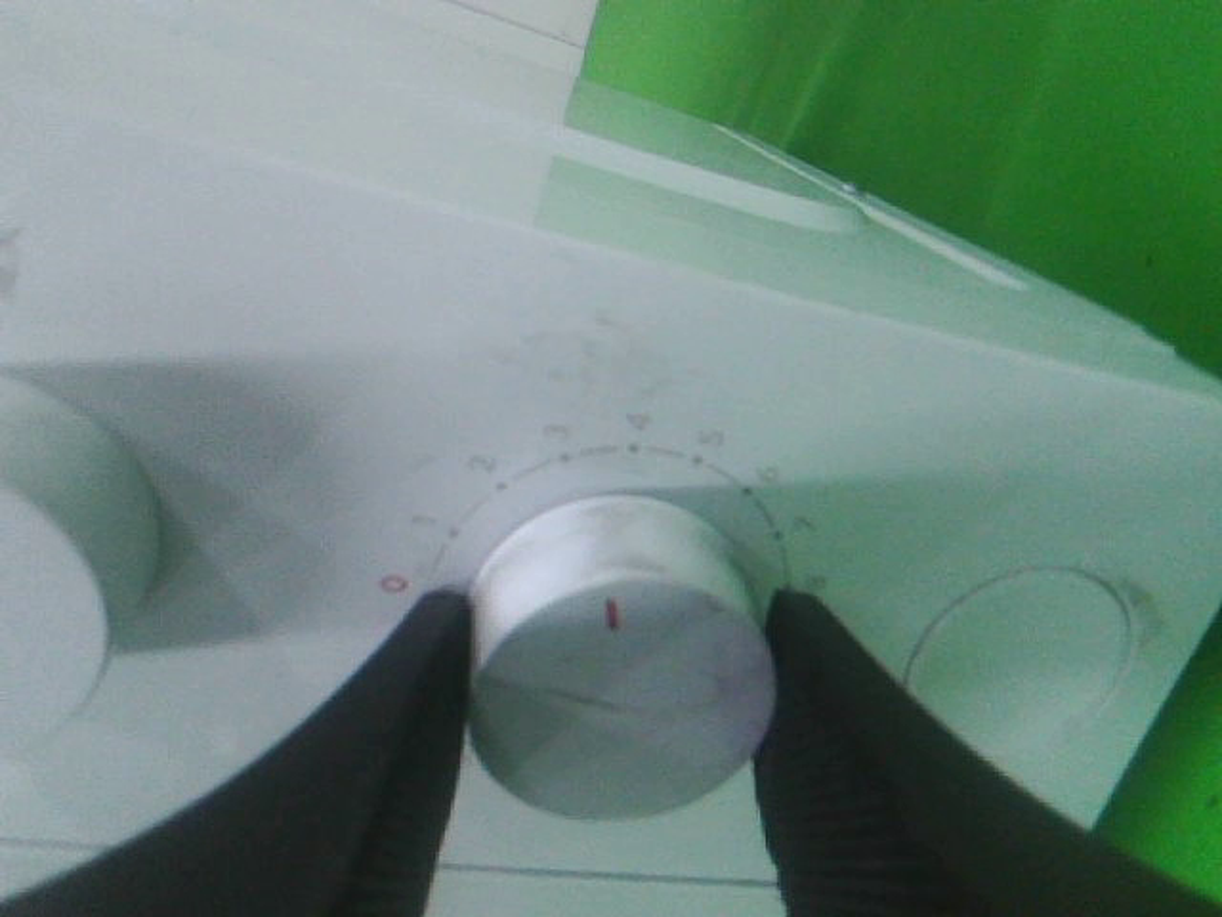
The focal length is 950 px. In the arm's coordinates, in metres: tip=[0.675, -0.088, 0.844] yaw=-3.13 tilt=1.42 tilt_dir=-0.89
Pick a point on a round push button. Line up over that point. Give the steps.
Round push button: at (1032, 660)
Spot straight below the gripper: (1003, 700)
Error right in the picture ≈ 0.001 m
Error up in the picture ≈ 0.005 m
Picture right, in the arm's axes = (cos(yaw), sin(yaw)) = (cos(-3.13), sin(-3.13)) = (-1.000, -0.012)
Picture up, in the arm's axes = (-sin(yaw), cos(yaw)) = (0.012, -1.000)
Move = error right × picture right + error up × picture up = 0.001 × (-1.000, -0.012) + 0.005 × (0.012, -1.000) = (-0.001, -0.005) m
Goal = tip + move = (0.675, -0.088) + (-0.001, -0.005) = (0.674, -0.093) m
Length of the move = √((-0.001)² + (-0.005)²) = 0.005 m
Lined up before moving (within 0.02 m)? 0.005 < 0.02, so yes
